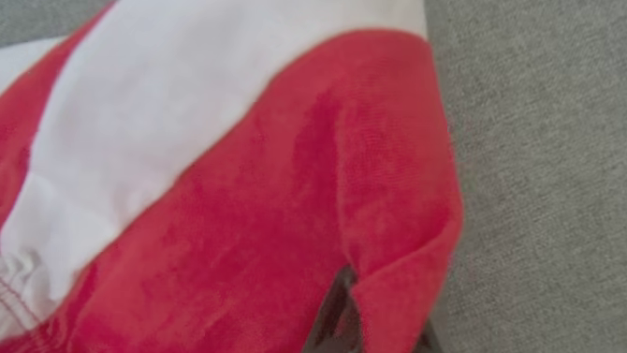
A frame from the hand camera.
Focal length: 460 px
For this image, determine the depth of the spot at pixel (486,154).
About 12.0 centimetres.
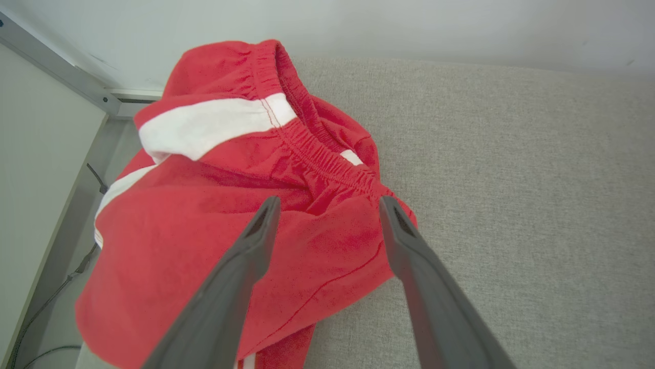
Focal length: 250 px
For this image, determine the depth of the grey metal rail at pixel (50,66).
About 47.2 centimetres.
